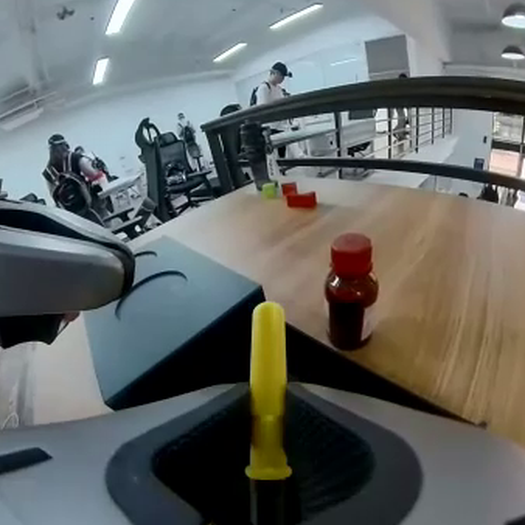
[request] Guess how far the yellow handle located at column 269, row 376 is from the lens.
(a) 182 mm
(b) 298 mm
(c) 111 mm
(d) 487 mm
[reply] (c) 111 mm
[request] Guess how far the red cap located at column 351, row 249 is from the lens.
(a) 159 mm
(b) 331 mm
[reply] (a) 159 mm
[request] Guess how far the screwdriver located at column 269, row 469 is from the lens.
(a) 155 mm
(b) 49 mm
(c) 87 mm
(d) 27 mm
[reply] (c) 87 mm
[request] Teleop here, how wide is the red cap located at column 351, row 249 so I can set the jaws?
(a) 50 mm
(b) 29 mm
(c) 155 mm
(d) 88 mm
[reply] (b) 29 mm
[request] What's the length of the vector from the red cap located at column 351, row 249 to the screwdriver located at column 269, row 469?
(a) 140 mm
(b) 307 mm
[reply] (a) 140 mm
